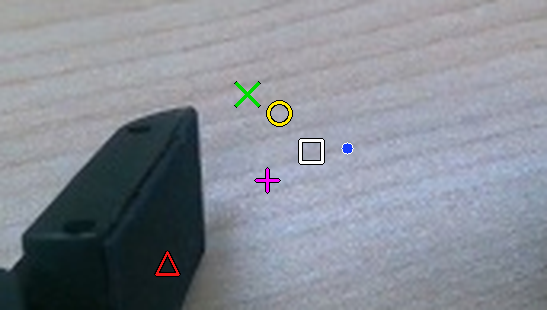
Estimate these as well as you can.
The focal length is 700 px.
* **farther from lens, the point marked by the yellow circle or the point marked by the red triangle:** the point marked by the yellow circle
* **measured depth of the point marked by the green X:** 12 centimetres
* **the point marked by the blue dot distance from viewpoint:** 12 centimetres
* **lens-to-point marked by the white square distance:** 12 centimetres
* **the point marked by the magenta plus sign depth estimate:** 12 centimetres
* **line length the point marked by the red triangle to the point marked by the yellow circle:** 5 centimetres
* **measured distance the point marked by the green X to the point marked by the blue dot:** 2 centimetres
